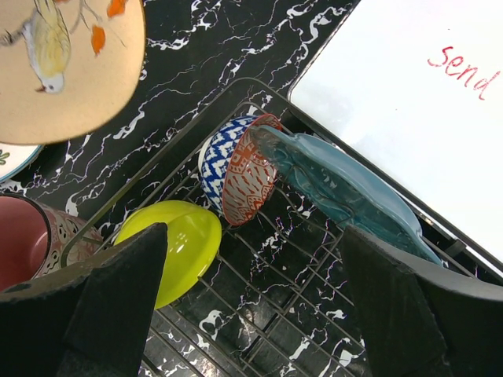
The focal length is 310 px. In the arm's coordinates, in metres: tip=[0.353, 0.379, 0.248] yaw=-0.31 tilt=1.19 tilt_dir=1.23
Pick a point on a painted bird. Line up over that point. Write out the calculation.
Painted bird: pixel (44, 31)
Going straight down, the gripper lands at: (242, 269)
Gap right in the picture ~ -0.160 m
Gap up in the picture ~ 0.169 m
Picture right, in the arm's axes = (cos(yaw), sin(yaw)) = (cos(-0.31), sin(-0.31)) = (0.952, -0.305)
Picture up, in the arm's axes = (-sin(yaw), cos(yaw)) = (0.305, 0.952)
Move = gap right * picture right + gap up * picture up = -0.160 * (0.952, -0.305) + 0.169 * (0.305, 0.952) = (-0.101, 0.210) m
Goal = tip + move = (0.353, 0.379) + (-0.101, 0.210) = (0.252, 0.589) m
Distance to move = sqrt((-0.101)**2 + 0.210**2) = 0.233 m
Lined up before moving (within 0.02 m)? 0.233 >= 0.02, so no
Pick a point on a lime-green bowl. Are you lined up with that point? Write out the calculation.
Lime-green bowl: pixel (194, 229)
Going straight down, the gripper lands at: (242, 269)
Gap right in the picture ~ -0.050 m
Gap up in the picture ~ 0.034 m
Picture right, in the arm's axes = (cos(yaw), sin(yaw)) = (cos(-0.31), sin(-0.31)) = (0.952, -0.305)
Picture up, in the arm's axes = (-sin(yaw), cos(yaw)) = (0.305, 0.952)
Move = gap right * picture right + gap up * picture up = -0.050 * (0.952, -0.305) + 0.034 * (0.305, 0.952) = (-0.037, 0.048) m
Goal = tip + move = (0.353, 0.379) + (-0.037, 0.048) = (0.316, 0.427) m
Distance to move = sqrt((-0.037)**2 + 0.048**2) = 0.061 m
Lined up (within 0.02 m)? 0.061 >= 0.02, so no
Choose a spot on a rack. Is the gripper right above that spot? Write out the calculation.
Rack: pixel (269, 312)
Going straight down, the gripper lands at: (242, 269)
Gap right in the picture ~ 0.032 m
Gap up in the picture ~ -0.048 m
Picture right, in the arm's axes = (cos(yaw), sin(yaw)) = (cos(-0.31), sin(-0.31)) = (0.952, -0.305)
Picture up, in the arm's axes = (-sin(yaw), cos(yaw)) = (0.305, 0.952)
Move = gap right * picture right + gap up * picture up = 0.032 * (0.952, -0.305) + (-0.048) * (0.305, 0.952) = (0.016, -0.055) m
Goal = tip + move = (0.353, 0.379) + (0.016, -0.055) = (0.369, 0.324) m
Distance to move = sqrt(0.016**2 + (-0.055)**2) = 0.057 m
Lined up (within 0.02 m)? 0.057 >= 0.02, so no
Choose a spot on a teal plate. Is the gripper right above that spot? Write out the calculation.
Teal plate: pixel (328, 188)
Going straight down, the gripper lands at: (242, 269)
Gap right in the picture ~ 0.090 m
Gap up in the picture ~ 0.076 m
Picture right, in the arm's axes = (cos(yaw), sin(yaw)) = (cos(-0.31), sin(-0.31)) = (0.952, -0.305)
Picture up, in the arm's axes = (-sin(yaw), cos(yaw)) = (0.305, 0.952)
Move = gap right * picture right + gap up * picture up = 0.090 * (0.952, -0.305) + 0.076 * (0.305, 0.952) = (0.109, 0.045) m
Goal = tip + move = (0.353, 0.379) + (0.109, 0.045) = (0.462, 0.424) m
Distance to move = sqrt(0.109**2 + 0.045**2) = 0.118 m
Lined up (within 0.02 m)? 0.118 >= 0.02, so no
